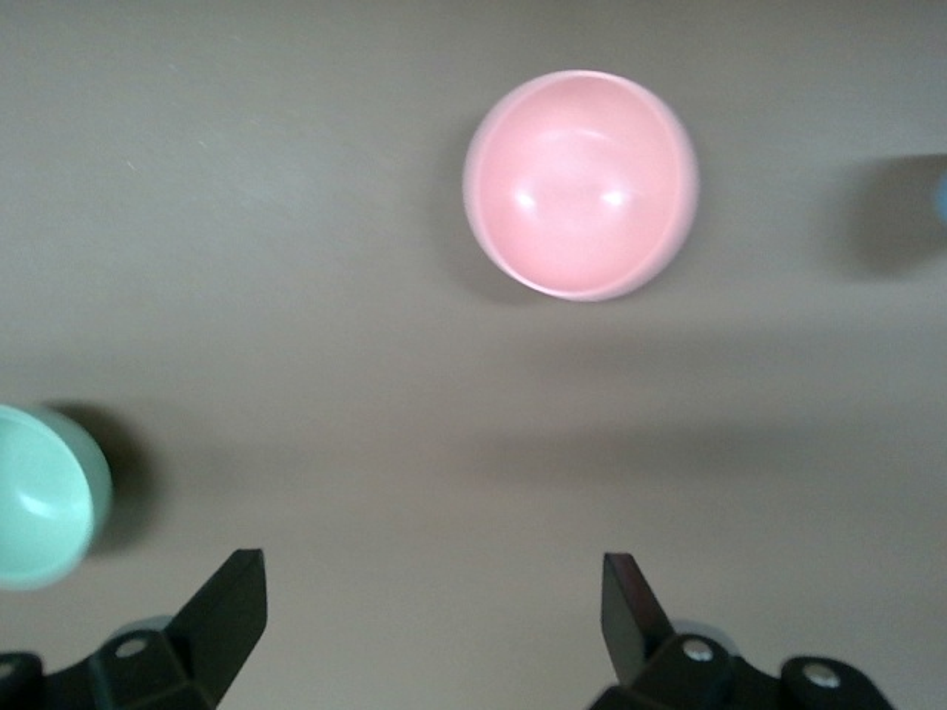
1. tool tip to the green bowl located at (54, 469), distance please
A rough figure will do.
43 centimeters
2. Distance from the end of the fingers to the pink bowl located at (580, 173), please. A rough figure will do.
30 centimeters
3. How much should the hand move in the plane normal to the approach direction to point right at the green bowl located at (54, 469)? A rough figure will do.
left: 32 centimeters, down: 6 centimeters
